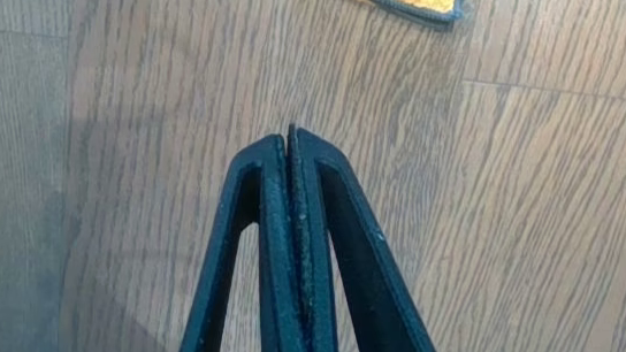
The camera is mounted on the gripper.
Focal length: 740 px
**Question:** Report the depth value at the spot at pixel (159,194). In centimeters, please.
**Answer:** 48.9 centimeters.

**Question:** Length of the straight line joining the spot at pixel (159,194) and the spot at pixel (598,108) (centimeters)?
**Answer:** Somewhere around 28.8 centimeters.

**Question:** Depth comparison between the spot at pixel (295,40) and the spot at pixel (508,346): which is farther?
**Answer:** The farther one is the spot at pixel (508,346).

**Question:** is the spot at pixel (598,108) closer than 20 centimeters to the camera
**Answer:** no

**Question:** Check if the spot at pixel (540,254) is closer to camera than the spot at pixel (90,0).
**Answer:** no

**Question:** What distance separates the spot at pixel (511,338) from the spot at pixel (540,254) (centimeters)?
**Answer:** 6.7 centimeters or so.

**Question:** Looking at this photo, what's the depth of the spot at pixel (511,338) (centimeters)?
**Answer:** About 55.0 centimeters from the camera.

